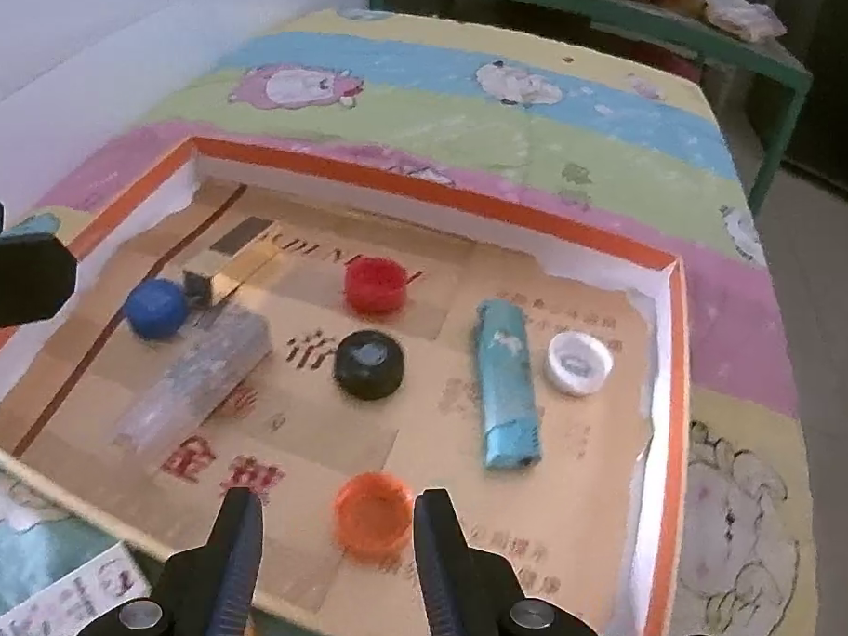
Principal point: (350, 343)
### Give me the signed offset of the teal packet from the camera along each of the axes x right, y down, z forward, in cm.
(6.6, 1.6, 22.8)

